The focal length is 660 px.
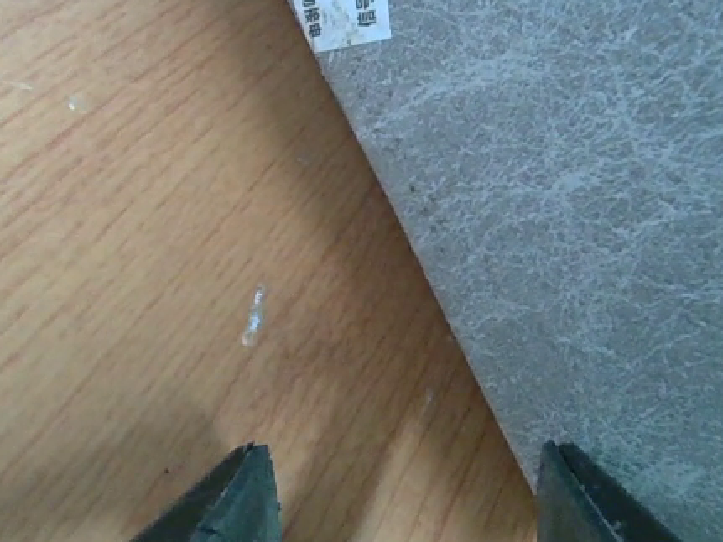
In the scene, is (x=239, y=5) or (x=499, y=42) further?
(x=239, y=5)

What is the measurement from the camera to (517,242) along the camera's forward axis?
9.0cm

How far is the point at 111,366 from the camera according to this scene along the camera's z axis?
9.7cm

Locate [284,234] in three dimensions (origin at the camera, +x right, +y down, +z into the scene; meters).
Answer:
(-0.014, -0.007, 0.118)

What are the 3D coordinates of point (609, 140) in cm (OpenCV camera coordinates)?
(3.0, -1.6, 7.7)

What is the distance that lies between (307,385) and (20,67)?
68 mm

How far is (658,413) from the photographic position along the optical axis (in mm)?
83

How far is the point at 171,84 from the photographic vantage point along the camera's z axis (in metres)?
0.116

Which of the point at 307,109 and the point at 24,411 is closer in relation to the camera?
the point at 24,411

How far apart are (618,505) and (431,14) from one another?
0.065 m

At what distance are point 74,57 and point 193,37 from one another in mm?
22

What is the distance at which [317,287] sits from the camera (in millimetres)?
118

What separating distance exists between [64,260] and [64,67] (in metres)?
0.033

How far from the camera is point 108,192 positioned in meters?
0.104

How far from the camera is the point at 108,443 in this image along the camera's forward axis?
0.307 ft

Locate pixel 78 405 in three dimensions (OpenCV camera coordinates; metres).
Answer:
(-0.039, 0.018, 0.093)

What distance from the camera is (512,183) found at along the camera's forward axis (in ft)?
0.287

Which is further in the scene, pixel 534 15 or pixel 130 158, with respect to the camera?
pixel 130 158

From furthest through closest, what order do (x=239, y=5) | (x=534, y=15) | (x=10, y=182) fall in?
(x=239, y=5) > (x=10, y=182) > (x=534, y=15)

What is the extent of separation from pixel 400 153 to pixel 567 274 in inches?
1.25

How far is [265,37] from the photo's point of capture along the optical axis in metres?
0.130

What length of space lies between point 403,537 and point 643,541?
0.056 m

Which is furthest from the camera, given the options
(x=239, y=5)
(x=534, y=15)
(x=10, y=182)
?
(x=239, y=5)
